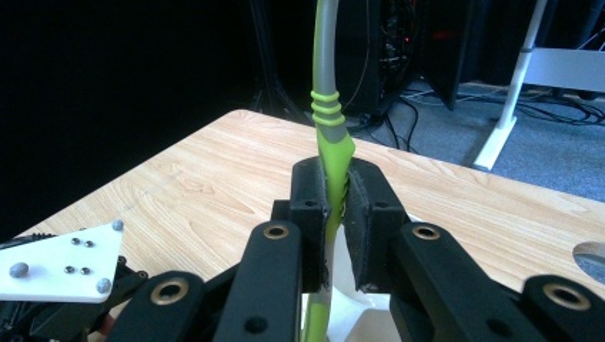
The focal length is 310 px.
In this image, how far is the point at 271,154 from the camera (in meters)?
0.463

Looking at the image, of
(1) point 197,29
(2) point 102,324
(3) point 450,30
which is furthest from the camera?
(3) point 450,30

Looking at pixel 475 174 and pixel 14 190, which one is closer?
pixel 475 174

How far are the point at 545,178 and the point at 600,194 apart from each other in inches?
6.23

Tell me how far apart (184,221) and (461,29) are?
1.374 metres

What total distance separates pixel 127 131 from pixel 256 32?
26.89 inches

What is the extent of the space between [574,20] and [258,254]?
2.033 metres

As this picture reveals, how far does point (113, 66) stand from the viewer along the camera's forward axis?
965 mm

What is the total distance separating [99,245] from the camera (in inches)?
7.18

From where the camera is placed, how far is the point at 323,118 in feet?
0.304

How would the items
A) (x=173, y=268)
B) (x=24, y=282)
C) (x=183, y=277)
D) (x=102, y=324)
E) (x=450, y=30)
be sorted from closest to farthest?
1. (x=183, y=277)
2. (x=24, y=282)
3. (x=102, y=324)
4. (x=173, y=268)
5. (x=450, y=30)

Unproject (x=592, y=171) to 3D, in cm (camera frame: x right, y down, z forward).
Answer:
(111.8, 0.4, 118.4)

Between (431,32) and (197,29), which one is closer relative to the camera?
(197,29)

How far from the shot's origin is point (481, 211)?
0.325 m

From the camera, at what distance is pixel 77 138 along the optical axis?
929 mm

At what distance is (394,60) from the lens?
168.4 centimetres

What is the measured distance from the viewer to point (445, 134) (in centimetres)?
153.2

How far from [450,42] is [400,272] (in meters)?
1.604

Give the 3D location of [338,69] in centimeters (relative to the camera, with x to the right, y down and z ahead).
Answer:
(17.8, -49.0, 149.3)

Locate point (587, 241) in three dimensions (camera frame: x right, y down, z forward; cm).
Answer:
(26.0, 6.5, 28.1)

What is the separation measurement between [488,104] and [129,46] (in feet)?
5.721

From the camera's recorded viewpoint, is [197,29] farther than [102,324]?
Yes

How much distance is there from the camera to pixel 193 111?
1.253 m
